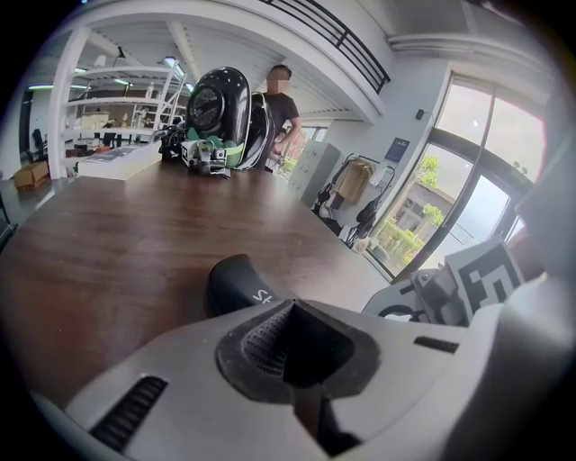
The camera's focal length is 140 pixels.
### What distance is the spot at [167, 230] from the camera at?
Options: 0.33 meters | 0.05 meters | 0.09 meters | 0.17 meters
0.17 meters

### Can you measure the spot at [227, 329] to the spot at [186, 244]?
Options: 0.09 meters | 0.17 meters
0.17 meters

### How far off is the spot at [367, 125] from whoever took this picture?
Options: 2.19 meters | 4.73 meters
2.19 meters

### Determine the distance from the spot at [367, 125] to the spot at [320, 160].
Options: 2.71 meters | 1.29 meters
1.29 meters

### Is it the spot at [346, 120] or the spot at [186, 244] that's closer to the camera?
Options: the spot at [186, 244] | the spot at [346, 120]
the spot at [186, 244]

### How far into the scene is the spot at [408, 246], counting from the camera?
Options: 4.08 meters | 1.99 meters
1.99 meters

